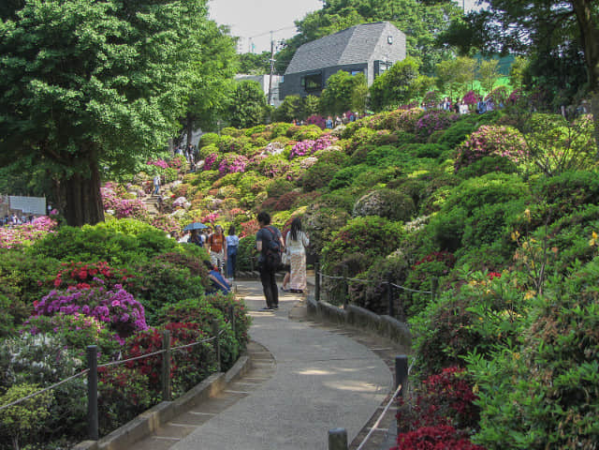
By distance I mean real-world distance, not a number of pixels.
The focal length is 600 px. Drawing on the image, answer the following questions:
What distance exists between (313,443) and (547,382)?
2592 mm

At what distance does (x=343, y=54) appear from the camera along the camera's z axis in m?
58.8

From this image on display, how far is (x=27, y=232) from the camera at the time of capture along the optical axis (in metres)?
16.1

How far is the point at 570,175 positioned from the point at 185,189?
115 feet

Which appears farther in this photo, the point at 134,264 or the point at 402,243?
the point at 402,243

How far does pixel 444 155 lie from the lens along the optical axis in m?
21.3

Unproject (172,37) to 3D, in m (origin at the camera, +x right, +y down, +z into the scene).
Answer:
(-3.44, -5.09, 16.28)

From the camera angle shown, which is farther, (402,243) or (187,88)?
(187,88)

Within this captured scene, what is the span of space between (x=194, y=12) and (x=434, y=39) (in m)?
7.64

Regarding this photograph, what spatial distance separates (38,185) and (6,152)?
11380mm

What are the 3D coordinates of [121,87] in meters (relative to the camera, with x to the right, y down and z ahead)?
(-4.78, -3.68, 16.09)

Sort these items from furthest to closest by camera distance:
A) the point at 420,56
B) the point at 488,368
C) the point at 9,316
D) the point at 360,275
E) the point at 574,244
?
1. the point at 420,56
2. the point at 360,275
3. the point at 9,316
4. the point at 574,244
5. the point at 488,368

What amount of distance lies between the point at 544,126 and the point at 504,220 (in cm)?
486

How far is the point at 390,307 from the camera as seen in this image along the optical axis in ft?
30.8

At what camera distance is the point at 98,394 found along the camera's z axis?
5207 mm

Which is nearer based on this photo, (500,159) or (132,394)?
(132,394)

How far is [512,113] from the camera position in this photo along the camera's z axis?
1282 cm

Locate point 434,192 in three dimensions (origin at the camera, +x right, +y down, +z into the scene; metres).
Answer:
(3.16, -0.75, 14.01)

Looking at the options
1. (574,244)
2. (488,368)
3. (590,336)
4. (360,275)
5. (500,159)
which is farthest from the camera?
(500,159)

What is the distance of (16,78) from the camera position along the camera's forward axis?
49.0 feet

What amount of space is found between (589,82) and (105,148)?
12600 millimetres

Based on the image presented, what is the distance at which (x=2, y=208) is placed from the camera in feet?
84.4

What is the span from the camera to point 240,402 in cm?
620
